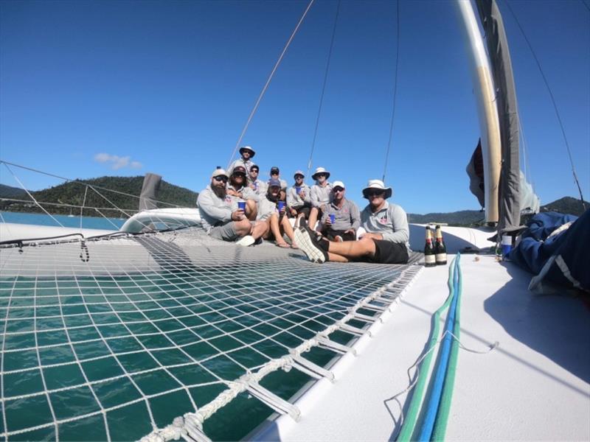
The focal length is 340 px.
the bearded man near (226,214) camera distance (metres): 3.79
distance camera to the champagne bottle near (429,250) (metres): 2.62
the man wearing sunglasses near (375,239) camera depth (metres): 3.27
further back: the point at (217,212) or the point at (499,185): point at (217,212)
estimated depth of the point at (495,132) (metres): 3.21
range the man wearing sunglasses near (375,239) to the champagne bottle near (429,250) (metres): 0.70
